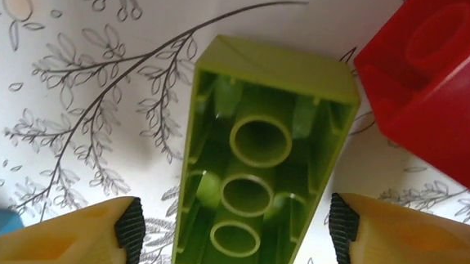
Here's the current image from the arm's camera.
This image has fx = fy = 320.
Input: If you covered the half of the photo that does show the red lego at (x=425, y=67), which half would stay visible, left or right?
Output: Left.
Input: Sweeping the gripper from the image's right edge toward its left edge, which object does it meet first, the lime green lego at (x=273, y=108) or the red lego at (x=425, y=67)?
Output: The red lego.
